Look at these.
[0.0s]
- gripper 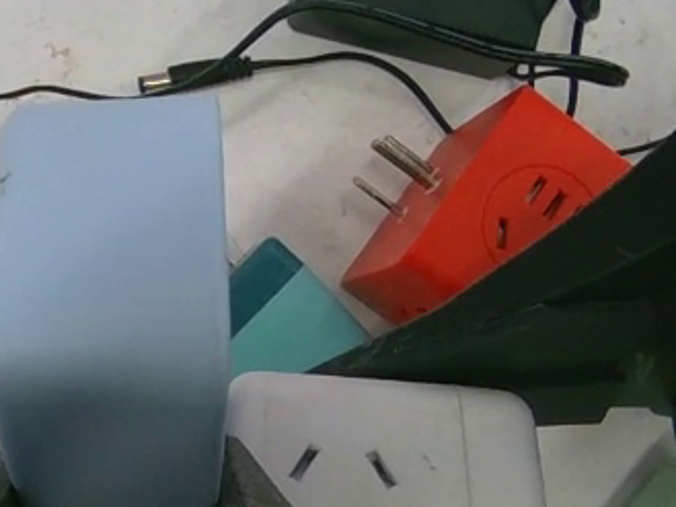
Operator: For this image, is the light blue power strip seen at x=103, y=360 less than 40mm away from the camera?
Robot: no
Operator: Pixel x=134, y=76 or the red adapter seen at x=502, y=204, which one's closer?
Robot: the red adapter seen at x=502, y=204
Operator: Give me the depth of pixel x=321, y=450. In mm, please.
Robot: about 160mm
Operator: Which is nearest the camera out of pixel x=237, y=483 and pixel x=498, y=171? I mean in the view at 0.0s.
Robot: pixel x=237, y=483
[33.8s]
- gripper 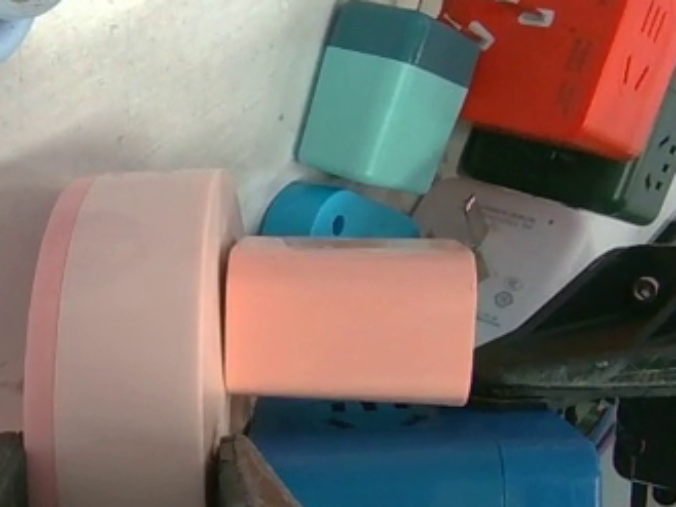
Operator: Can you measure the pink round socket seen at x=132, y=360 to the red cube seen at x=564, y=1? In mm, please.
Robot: about 176mm
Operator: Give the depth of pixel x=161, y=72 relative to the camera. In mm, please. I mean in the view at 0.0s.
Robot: about 279mm
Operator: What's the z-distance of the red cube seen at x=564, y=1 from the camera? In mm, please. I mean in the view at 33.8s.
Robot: about 259mm
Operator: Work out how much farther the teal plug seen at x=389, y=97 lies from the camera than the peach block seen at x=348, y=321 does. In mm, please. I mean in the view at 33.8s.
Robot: about 92mm
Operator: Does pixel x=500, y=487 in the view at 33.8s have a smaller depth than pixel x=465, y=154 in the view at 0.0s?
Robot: yes
